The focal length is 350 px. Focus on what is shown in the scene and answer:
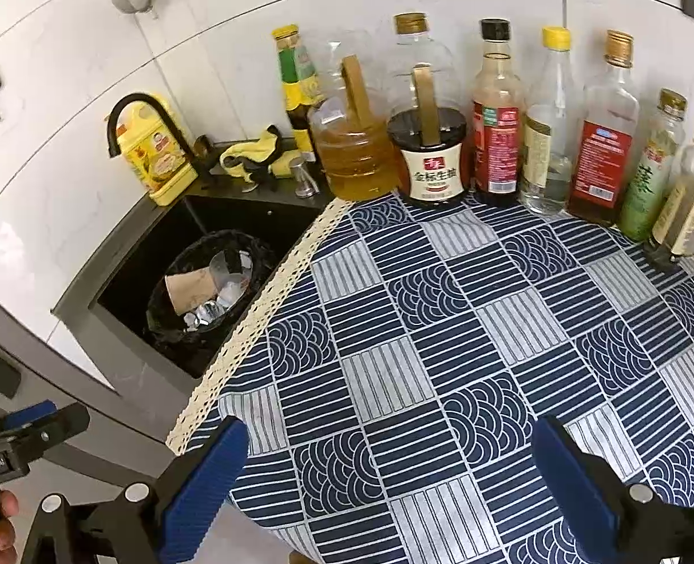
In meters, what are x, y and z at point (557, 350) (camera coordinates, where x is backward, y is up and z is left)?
(-0.290, -0.062, -0.202)

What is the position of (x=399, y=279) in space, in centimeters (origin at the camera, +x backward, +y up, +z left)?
(-39.7, 0.3, -5.9)

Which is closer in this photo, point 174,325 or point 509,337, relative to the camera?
point 509,337

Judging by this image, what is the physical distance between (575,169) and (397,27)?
264 mm

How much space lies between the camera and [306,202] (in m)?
0.55

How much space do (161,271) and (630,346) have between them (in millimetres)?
833

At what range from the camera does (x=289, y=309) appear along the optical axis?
0.41m

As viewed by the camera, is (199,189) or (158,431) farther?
(199,189)

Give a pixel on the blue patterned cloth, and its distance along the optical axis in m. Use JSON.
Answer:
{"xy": [448, 344], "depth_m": 0.330}

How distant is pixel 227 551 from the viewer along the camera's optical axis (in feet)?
3.17

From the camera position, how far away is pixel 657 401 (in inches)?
8.69

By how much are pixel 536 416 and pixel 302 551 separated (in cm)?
24.0

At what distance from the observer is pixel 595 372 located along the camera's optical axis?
263mm

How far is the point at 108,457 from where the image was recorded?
726 mm

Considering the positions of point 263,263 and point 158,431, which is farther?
point 263,263

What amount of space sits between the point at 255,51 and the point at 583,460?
665mm

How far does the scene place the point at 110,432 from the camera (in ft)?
2.41

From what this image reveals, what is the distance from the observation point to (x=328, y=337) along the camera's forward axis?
1.223ft
